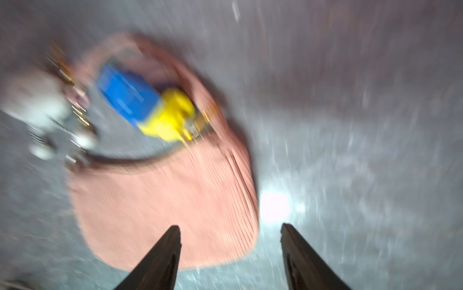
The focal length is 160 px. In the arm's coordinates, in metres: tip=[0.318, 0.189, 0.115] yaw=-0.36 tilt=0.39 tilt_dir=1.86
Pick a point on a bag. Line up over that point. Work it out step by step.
Bag: at (190, 188)
Going straight down, the gripper lands at: (249, 178)
Gap right in the picture ≈ -0.071 m
Gap up in the picture ≈ -0.018 m
Picture right, in the arm's axes = (cos(yaw), sin(yaw)) = (cos(-0.36), sin(-0.36)) = (0.936, -0.352)
Picture up, in the arm's axes = (-sin(yaw), cos(yaw)) = (0.352, 0.936)
Move = gap right × picture right + gap up × picture up = -0.071 × (0.936, -0.352) + (-0.018) × (0.352, 0.936) = (-0.073, 0.008) m
New position = tip + move = (0.318, 0.189) + (-0.073, 0.008) = (0.245, 0.197) m
Length of the move = √((-0.073)² + 0.008²) = 0.073 m
Lined up before moving (within 0.02 m)? 0.073 ≥ 0.02, so no
